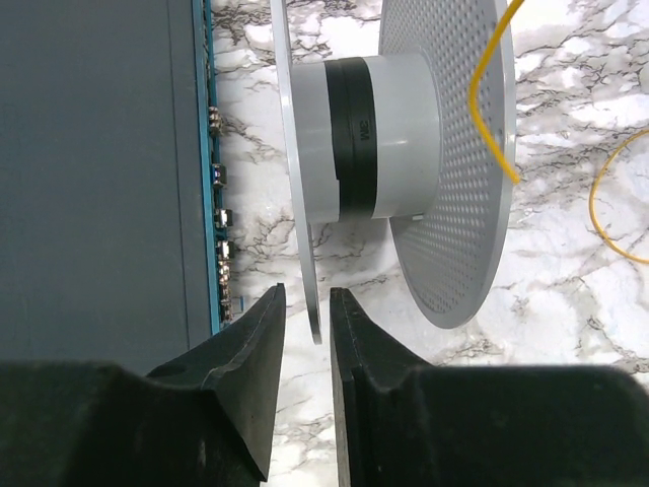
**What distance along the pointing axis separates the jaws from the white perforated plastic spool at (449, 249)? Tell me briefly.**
About 2.7 centimeters along the axis.

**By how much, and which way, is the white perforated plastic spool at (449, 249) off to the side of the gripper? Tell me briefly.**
Around 5.9 centimeters right.

